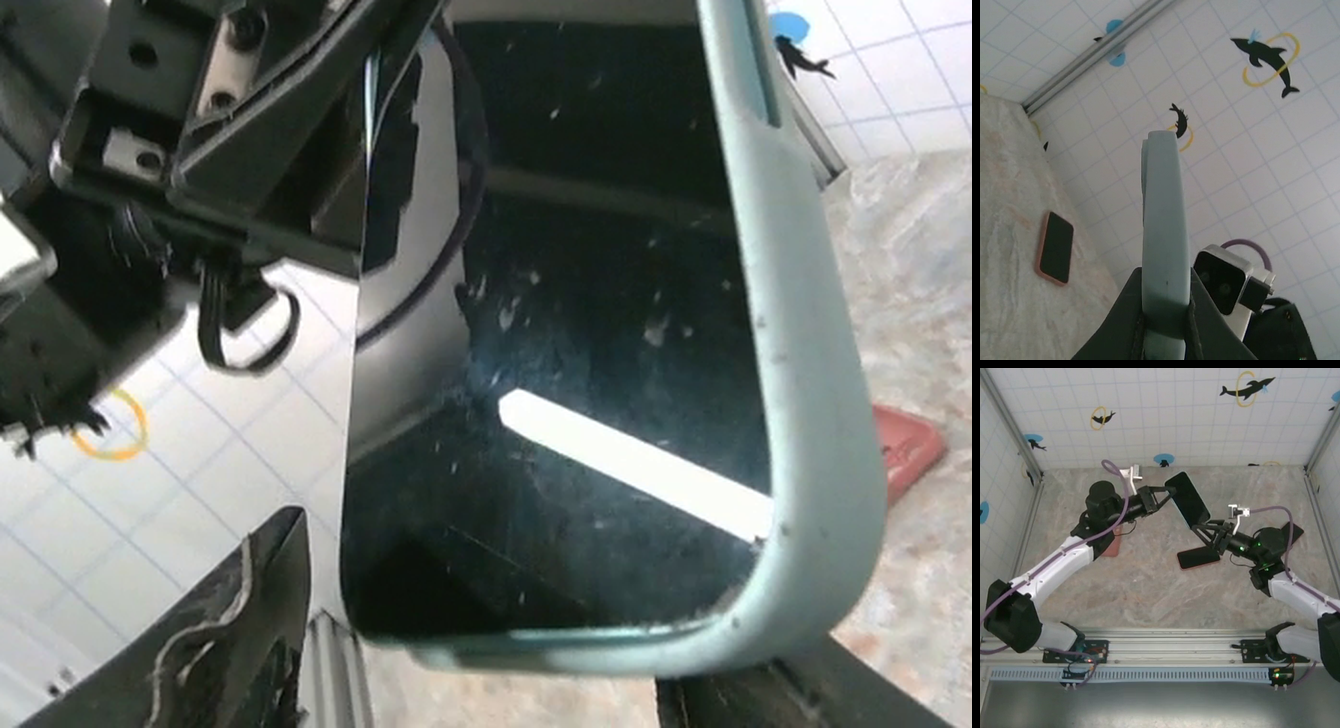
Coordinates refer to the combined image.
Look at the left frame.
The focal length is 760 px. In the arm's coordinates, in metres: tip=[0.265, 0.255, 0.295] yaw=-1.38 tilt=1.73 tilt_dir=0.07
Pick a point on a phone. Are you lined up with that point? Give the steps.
Phone: at (583, 287)
Going straight down, the gripper lands at: (480, 542)
Gap right in the image ≈ 0.030 m
Gap up in the image ≈ -0.011 m, ignoring height (the point only appears above the landing spot because of the viewpoint)
Image right, in the arm's axes = (cos(yaw), sin(yaw)) = (cos(-1.38), sin(-1.38)) = (0.190, -0.982)
Image up, in the arm's axes = (-sin(yaw), cos(yaw)) = (0.982, 0.190)
Move = gap right * image right + gap up * image up = 0.030 * (0.190, -0.982) + (-0.011) * (0.982, 0.190) = (-0.005, -0.032) m
Goal = tip + move = (0.265, 0.255) + (-0.005, -0.032) = (0.260, 0.223) m
Distance to move = sqrt((-0.005)^2 + (-0.032)^2) = 0.032 m
Lined up (within 0.02 m)? 0.032 >= 0.02, so no
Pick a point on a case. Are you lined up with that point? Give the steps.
Case: at (803, 382)
Going straight down, the gripper lands at: (480, 542)
Gap right in the image ≈ 0.040 m
Gap up in the image ≈ -0.031 m, ignoring height (the point only appears above the landing spot because of the viewpoint)
Image right, in the arm's axes = (cos(yaw), sin(yaw)) = (cos(-1.38), sin(-1.38)) = (0.190, -0.982)
Image up, in the arm's axes = (-sin(yaw), cos(yaw)) = (0.982, 0.190)
Move = gap right * image right + gap up * image up = 0.040 * (0.190, -0.982) + (-0.031) * (0.982, 0.190) = (-0.023, -0.045) m
Goal = tip + move = (0.265, 0.255) + (-0.023, -0.045) = (0.242, 0.210) m
Distance to move = sqrt((-0.023)^2 + (-0.045)^2) = 0.051 m
Lined up (within 0.02 m)? 0.051 >= 0.02, so no
